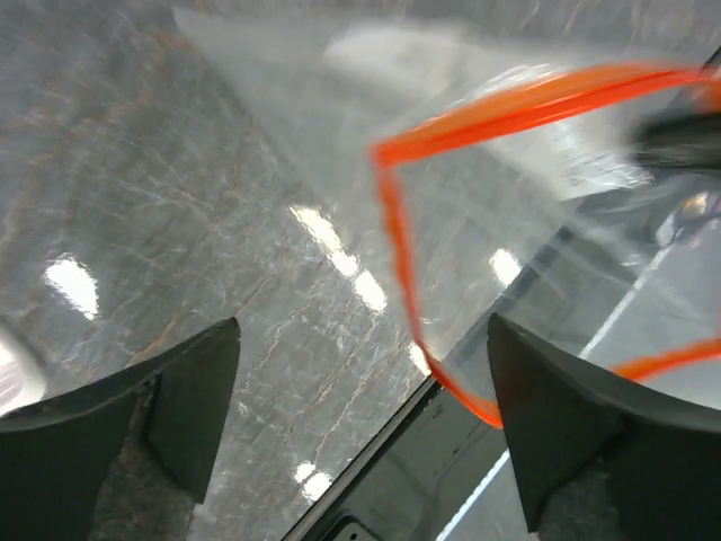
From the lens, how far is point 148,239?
0.857ft

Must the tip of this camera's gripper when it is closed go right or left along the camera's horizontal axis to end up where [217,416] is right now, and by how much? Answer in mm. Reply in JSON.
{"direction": "left", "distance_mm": 41}

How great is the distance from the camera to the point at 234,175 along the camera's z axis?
0.28 metres

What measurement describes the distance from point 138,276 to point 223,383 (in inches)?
6.40

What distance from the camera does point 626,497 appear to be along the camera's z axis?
70 millimetres

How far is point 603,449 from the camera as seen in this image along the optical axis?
76 mm

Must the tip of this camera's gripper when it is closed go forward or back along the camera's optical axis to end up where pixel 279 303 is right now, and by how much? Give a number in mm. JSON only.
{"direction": "forward", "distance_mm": 157}

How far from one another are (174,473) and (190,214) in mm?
200

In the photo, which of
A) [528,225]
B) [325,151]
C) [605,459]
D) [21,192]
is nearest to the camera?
[605,459]

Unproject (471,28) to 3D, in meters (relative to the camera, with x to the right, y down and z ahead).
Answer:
(0.082, -0.192, 0.345)

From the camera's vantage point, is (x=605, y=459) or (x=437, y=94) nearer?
(x=605, y=459)

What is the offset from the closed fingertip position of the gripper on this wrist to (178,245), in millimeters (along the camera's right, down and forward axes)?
(-114, -35, 121)

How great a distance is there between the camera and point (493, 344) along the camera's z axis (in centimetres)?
14.1

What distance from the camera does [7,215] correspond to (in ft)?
0.75

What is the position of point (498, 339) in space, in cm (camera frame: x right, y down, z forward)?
(4.1, 2.1, 13.7)

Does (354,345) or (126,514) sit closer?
(126,514)

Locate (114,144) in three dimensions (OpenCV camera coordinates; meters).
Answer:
(-0.142, -0.072, 0.246)

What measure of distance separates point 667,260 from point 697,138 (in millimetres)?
479

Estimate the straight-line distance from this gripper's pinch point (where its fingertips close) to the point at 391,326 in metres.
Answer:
0.21

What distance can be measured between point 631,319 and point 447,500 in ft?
0.98

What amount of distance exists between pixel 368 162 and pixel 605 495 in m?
0.28

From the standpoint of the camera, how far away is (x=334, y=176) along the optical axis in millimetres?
310

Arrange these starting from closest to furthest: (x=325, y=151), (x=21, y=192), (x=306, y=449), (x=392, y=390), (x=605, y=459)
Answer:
1. (x=605, y=459)
2. (x=21, y=192)
3. (x=325, y=151)
4. (x=306, y=449)
5. (x=392, y=390)

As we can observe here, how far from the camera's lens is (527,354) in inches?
4.39

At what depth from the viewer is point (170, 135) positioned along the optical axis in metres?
0.26

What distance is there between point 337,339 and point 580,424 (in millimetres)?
257

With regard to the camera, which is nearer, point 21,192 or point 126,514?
point 126,514
